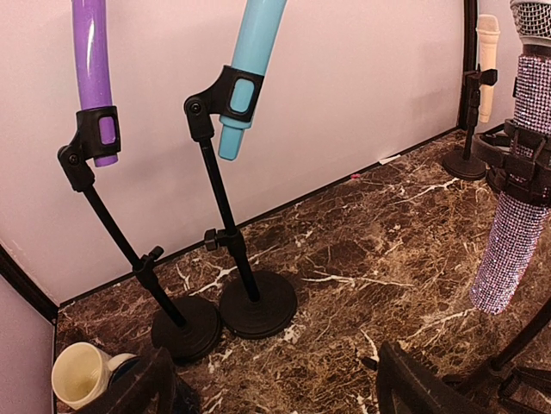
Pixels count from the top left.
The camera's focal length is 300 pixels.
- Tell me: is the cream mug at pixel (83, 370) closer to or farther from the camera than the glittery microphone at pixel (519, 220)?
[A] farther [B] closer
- [A]
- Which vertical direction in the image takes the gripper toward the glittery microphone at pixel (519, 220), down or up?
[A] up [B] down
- [A]
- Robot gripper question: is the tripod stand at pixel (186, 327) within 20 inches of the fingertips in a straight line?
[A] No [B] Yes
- [B]
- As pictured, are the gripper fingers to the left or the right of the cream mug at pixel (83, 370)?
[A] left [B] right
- [B]
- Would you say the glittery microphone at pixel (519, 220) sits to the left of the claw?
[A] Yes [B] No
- [B]
